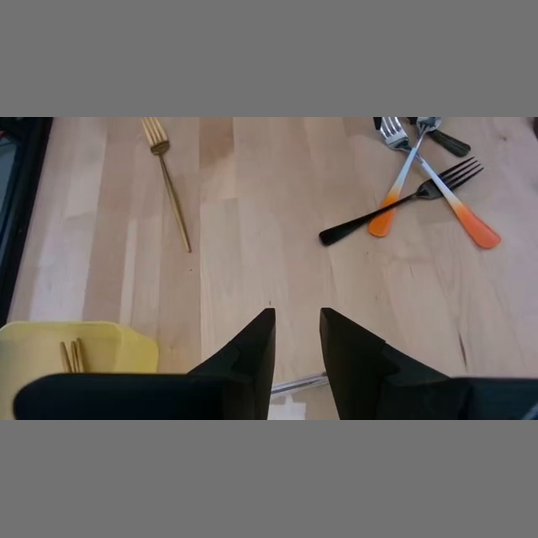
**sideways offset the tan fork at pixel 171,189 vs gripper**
left: 13.7 centimeters

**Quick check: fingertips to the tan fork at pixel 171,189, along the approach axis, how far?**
25.8 centimeters

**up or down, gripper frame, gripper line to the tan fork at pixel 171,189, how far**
up: 3.7 centimeters

